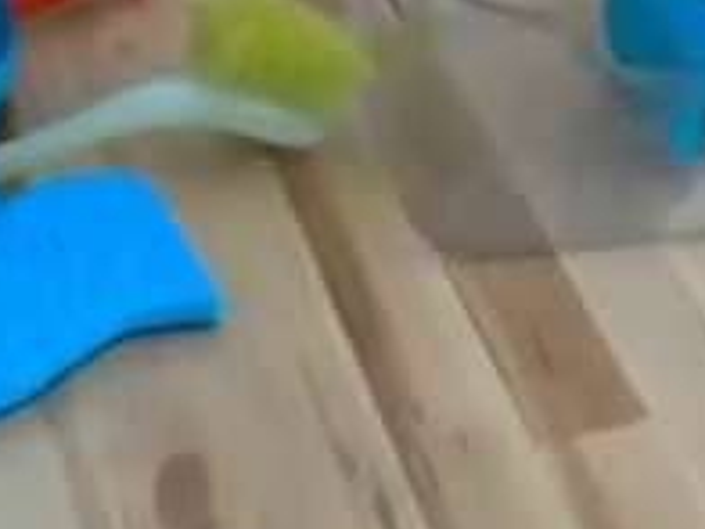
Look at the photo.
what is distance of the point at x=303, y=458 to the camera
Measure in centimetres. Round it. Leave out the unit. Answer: 35
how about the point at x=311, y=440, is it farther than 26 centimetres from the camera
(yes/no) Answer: yes
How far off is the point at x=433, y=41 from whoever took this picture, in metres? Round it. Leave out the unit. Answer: 0.50
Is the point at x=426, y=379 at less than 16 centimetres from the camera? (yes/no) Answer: no
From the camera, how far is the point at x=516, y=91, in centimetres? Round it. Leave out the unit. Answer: 49
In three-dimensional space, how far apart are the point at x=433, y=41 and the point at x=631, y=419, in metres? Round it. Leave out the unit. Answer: 0.20
